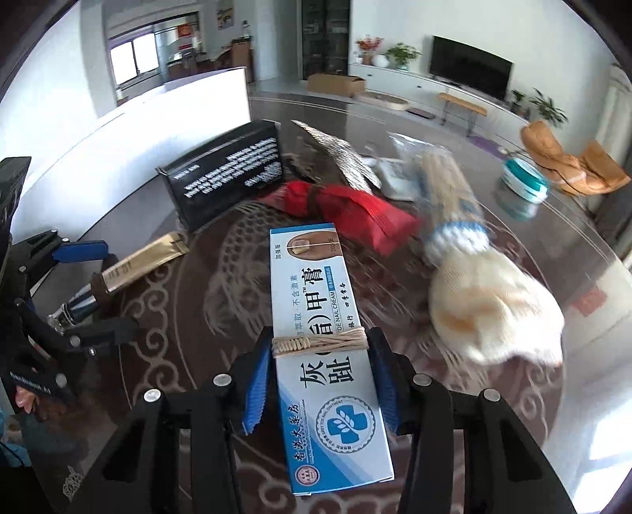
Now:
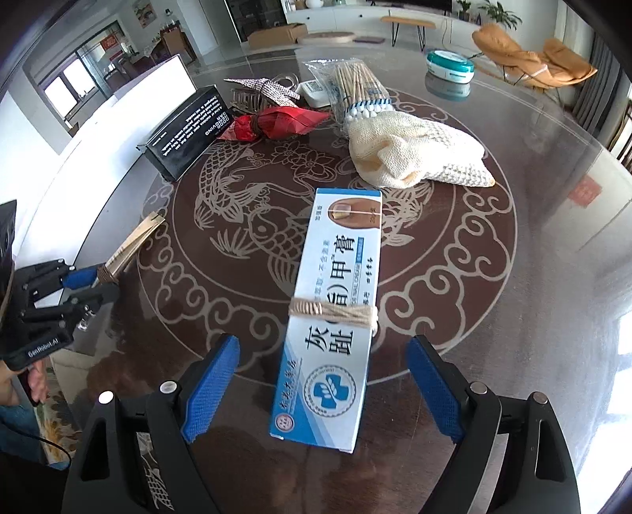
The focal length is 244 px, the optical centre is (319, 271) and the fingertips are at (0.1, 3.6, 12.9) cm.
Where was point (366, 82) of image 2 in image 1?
[461, 190]
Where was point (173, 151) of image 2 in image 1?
[200, 195]
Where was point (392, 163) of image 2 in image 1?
[488, 340]
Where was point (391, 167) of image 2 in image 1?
[484, 342]
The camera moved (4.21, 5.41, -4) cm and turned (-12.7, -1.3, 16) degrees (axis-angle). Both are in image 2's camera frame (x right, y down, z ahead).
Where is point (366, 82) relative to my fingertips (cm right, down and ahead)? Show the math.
Same point in image 1: (461, 190)
Lens distortion: too large to triangulate
Depth by eye ≈ 18.0 cm
Right of the camera ≈ 4.5 cm
Down from the camera ≈ -18.3 cm
From the fingertips = (right, down, depth) − fingertips = (4.5, -18.3, 18.0) − (0.1, 3.6, 12.9) = (4.4, -21.9, 5.1) cm
Is that point where the fingertips would close? no
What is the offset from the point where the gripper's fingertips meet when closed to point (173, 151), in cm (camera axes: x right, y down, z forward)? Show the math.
Same point in image 1: (200, 195)
Lens distortion: too large to triangulate
Depth by eye ≈ 18.7 cm
Right of the camera ≈ -14.4 cm
Down from the camera ≈ -11.8 cm
From the fingertips = (right, down, depth) − fingertips = (-14.4, -11.8, 18.7) − (0.1, 3.6, 12.9) = (-14.5, -15.4, 5.8) cm
Is that point where the fingertips would close? no
